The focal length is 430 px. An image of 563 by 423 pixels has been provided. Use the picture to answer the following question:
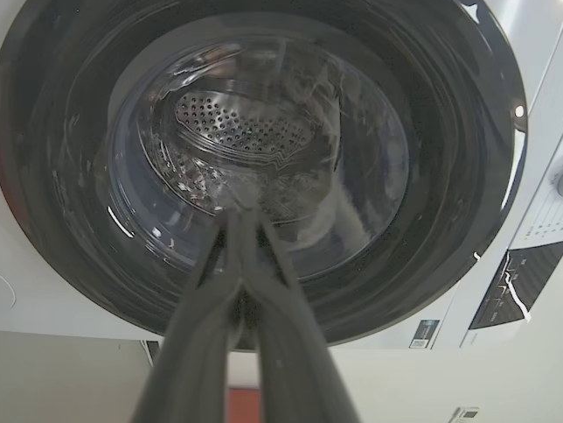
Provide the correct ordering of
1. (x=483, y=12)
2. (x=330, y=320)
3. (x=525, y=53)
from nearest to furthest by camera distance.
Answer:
(x=483, y=12), (x=525, y=53), (x=330, y=320)

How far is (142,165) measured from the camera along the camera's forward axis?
44.1 centimetres

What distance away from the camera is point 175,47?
33.9 centimetres

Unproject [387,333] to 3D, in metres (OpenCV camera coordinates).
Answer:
(0.140, 0.161, 0.608)

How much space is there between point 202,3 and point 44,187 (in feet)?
0.798

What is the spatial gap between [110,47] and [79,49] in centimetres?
2.4

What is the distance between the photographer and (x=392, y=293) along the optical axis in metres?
0.488

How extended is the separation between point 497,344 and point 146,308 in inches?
20.09

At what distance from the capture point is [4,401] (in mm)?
753

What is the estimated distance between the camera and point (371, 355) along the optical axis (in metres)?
0.716

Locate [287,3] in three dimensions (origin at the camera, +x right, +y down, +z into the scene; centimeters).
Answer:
(0.4, -15.4, 30.1)

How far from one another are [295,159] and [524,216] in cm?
24.8

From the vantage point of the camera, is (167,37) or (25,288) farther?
(25,288)

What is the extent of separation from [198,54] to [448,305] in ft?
1.430

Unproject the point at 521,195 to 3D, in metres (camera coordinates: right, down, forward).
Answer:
(0.241, -0.017, 0.448)

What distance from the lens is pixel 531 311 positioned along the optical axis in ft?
1.972

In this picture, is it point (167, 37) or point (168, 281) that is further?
point (168, 281)

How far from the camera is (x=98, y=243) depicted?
0.454 metres

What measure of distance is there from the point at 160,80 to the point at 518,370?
27.88 inches

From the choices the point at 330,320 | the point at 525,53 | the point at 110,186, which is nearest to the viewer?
the point at 525,53

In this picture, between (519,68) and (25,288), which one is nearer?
(519,68)

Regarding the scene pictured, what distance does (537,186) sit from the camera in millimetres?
441

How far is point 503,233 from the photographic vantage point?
485mm
